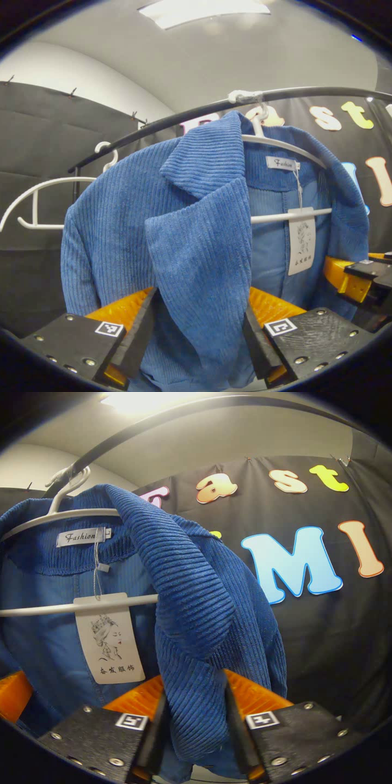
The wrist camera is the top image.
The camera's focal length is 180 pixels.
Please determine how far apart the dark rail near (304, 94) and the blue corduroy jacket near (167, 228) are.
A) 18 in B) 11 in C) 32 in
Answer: B) 11 in
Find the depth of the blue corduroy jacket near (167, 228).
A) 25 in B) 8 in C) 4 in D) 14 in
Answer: C) 4 in
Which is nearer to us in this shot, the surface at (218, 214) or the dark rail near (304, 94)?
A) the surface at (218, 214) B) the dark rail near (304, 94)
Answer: A) the surface at (218, 214)
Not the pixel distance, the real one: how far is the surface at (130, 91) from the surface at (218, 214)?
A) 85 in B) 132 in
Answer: A) 85 in
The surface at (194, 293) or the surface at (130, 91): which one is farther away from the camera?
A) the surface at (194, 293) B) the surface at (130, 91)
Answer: B) the surface at (130, 91)
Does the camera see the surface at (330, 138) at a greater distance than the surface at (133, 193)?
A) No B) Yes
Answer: B) Yes
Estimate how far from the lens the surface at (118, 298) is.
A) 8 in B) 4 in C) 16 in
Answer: B) 4 in
